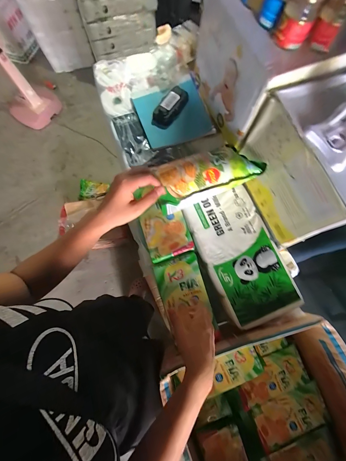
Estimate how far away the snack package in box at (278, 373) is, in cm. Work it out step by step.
Edges: (237, 393), (302, 362)
Actual span ≈ 20.0 cm
Span in pixels = √((302 - 237)² + (393 - 362)²) = 72 px
Focal length ≈ 200 px
Depth = focal length × actual span / span in pixels = 200 × 20.0 / 72 = 55.6 cm
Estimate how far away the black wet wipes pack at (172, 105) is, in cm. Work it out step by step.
Edges: (183, 89), (156, 126)
Actual span ≈ 11.7 cm
Span in pixels = √((183 - 156)² + (126 - 89)²) = 46 px
Depth = focal length × actual span / span in pixels = 200 × 11.7 / 46 = 50.9 cm
